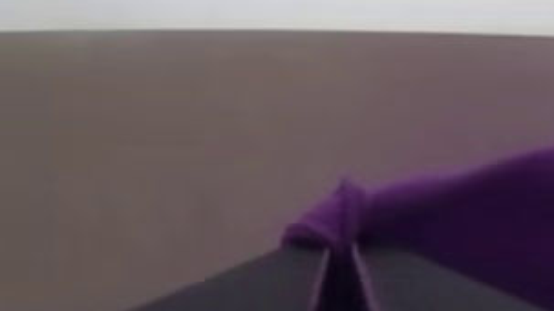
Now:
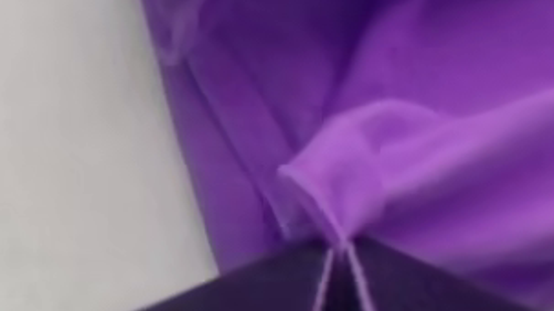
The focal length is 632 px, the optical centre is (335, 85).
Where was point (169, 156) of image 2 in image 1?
out of view
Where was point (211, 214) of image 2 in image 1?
out of view
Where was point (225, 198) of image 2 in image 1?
out of view
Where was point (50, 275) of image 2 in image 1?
out of view
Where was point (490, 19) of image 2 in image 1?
out of view
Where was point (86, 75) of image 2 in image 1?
out of view
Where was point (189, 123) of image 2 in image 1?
out of view
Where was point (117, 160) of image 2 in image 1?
out of view
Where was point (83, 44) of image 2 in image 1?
out of view
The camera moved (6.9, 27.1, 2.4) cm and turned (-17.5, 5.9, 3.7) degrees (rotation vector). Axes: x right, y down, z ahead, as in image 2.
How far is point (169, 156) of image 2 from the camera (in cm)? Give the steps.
Match in image 1: out of view, so can't triangulate
Estimated depth ≈ 18.5 cm
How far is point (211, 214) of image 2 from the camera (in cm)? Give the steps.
Match in image 1: out of view, so can't triangulate
Estimated depth ≈ 18.6 cm
